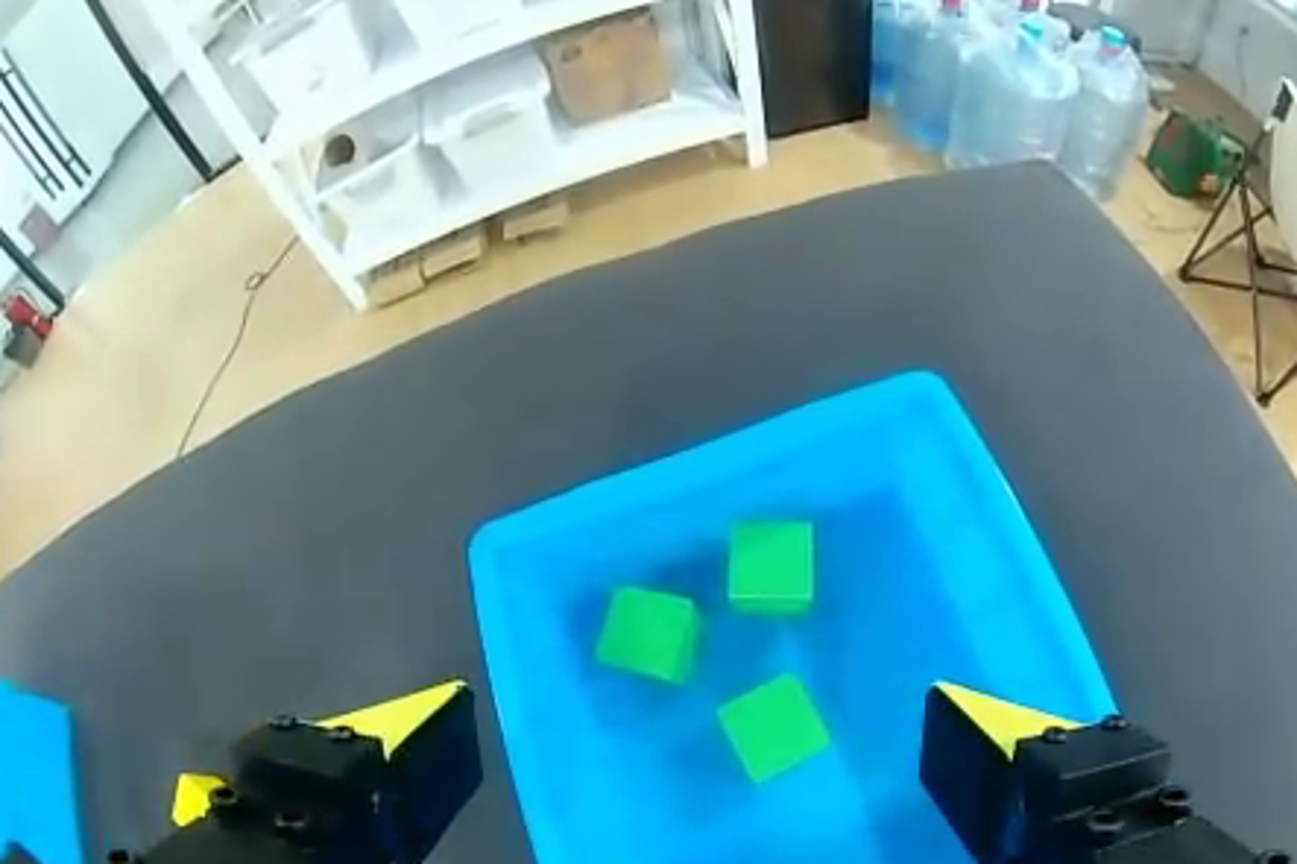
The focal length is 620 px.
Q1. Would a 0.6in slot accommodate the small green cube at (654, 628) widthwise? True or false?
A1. false

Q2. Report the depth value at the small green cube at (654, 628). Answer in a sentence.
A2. The range from the camera to the small green cube at (654, 628) is 214mm.

